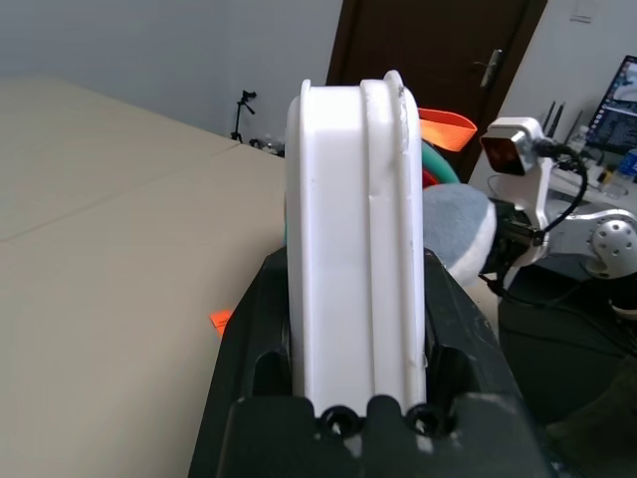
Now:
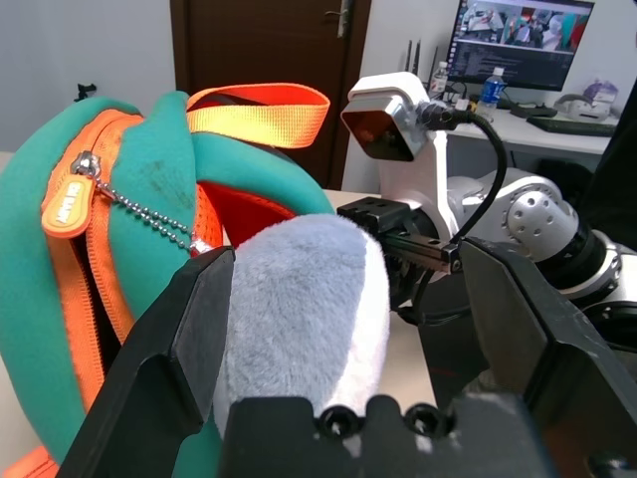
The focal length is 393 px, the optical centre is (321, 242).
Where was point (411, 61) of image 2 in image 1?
[550, 120]
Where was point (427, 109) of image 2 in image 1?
[540, 142]
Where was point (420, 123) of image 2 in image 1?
[533, 151]
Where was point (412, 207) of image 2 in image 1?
[516, 208]
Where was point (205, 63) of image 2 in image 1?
hidden
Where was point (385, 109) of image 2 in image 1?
[511, 138]
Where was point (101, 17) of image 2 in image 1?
[277, 40]
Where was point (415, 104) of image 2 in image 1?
[533, 138]
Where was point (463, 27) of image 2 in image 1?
[615, 96]
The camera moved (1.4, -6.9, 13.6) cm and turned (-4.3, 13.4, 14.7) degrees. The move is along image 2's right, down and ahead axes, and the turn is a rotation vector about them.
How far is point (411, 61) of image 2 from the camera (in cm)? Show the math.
Match in image 1: (550, 120)
Lens distortion: small
Without the rotation = (550, 120) rotated by (4.3, -13.4, -14.7) degrees = (407, 60)
Parallax in x = 407 - 411 = -4 px, too small to triangulate
Depth by eye ≈ 204.1 cm
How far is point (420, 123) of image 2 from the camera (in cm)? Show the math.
Match in image 1: (533, 151)
Lens distortion: small
Without the rotation = (533, 151) rotated by (4.3, -13.4, -14.7) degrees = (399, 92)
Parallax in y = 92 - 123 = -31 px
Pixels from centre = 92 - 242 = -150 px
Depth = (focal length × move down - pixels from centre × move ahead) / parallax = (393 × (-6.9) - (-150) × 13.6) / (-31) = (-2711.7 - (-2040)) / (-31) = -671.7 / (-31) = 21.7 cm
